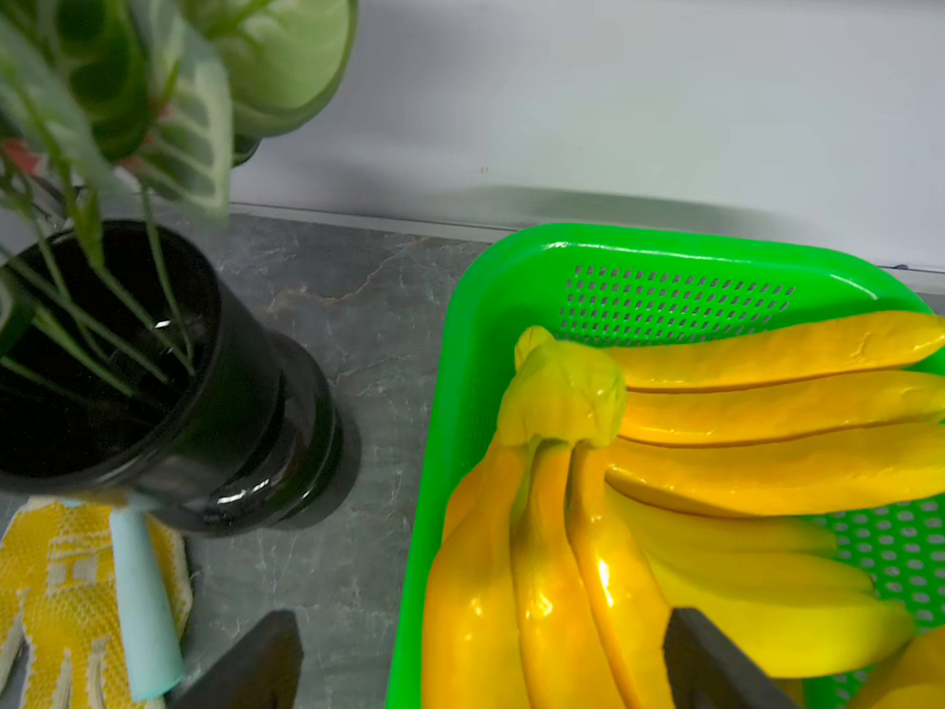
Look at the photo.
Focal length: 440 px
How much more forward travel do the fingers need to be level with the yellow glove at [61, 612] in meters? 0.122 metres.
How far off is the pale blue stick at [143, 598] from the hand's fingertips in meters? 0.262 metres.
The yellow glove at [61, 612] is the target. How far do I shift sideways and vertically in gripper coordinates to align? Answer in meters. Left: 0.254 metres / down: 0.151 metres.
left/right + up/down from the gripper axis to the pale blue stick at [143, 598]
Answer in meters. Left: 0.193 metres / down: 0.133 metres.
